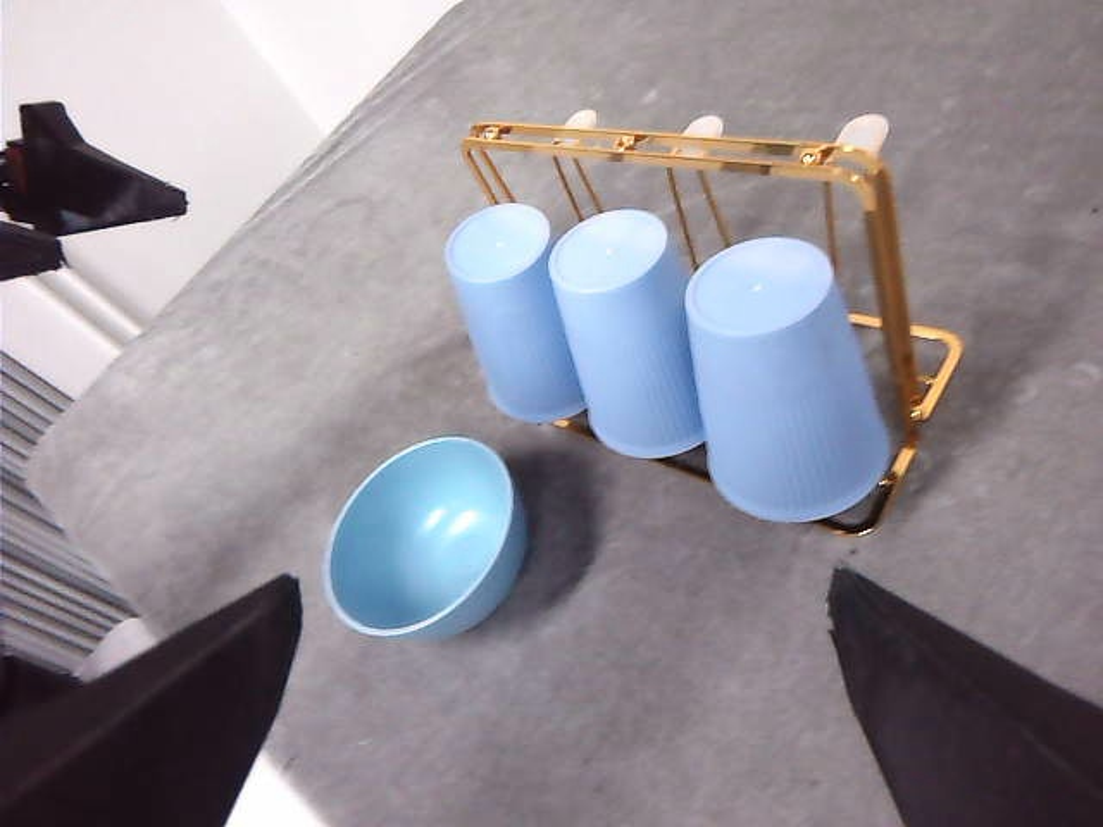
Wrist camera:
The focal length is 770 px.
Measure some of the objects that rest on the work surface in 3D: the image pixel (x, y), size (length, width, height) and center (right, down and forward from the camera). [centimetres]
1. light blue bowl: [431, 541], [11.7, 11.4, 5.7], [-6.2, 7.8, 44.6] cm

